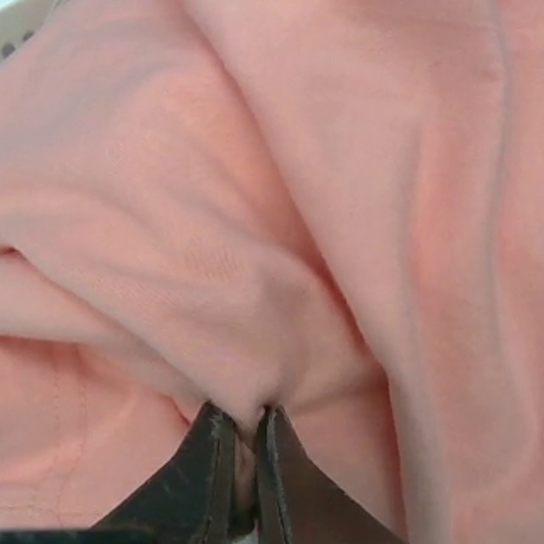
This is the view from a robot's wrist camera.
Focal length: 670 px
Would the part of the pink cloth near column 370, row 183 be in the half of this photo touching the neighbouring image if the neighbour went on the right?
yes
To shove the pink cloth near column 370, row 183 toward the middle of the image, which side of it do you press on, right or left?
right
